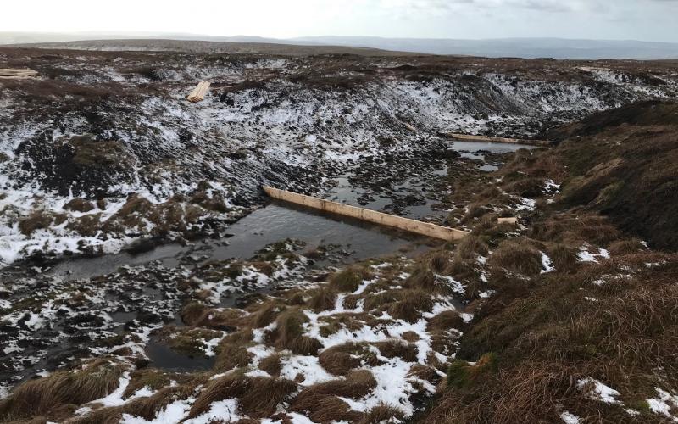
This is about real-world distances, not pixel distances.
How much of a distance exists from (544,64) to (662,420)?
86.6 m

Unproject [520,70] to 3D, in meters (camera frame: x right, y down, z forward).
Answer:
(27.84, -21.61, 59.44)

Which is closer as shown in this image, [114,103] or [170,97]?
[114,103]

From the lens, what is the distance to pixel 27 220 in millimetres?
16250

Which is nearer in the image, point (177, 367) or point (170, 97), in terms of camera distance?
point (177, 367)

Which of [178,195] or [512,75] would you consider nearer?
[178,195]

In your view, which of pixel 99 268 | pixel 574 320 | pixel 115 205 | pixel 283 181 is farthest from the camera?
pixel 283 181

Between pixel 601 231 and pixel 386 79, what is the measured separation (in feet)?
123

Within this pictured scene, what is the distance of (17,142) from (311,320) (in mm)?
19666

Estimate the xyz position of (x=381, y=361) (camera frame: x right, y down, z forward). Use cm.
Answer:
(92, 321, 833)

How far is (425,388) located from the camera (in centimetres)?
729

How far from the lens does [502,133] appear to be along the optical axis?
3875 cm

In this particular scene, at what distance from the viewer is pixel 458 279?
39.0 ft

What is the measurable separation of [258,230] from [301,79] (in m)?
29.5

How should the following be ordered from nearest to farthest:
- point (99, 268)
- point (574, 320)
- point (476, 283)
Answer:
point (574, 320) → point (476, 283) → point (99, 268)

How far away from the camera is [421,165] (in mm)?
28625

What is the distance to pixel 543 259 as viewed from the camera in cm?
1186

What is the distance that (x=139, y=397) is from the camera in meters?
7.55

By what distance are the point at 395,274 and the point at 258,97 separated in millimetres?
28720

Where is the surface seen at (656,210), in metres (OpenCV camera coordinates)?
(10.49, -0.04, 12.82)

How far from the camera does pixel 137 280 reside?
1367 cm

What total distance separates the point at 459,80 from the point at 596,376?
50.2m

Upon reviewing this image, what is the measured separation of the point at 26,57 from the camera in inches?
1873
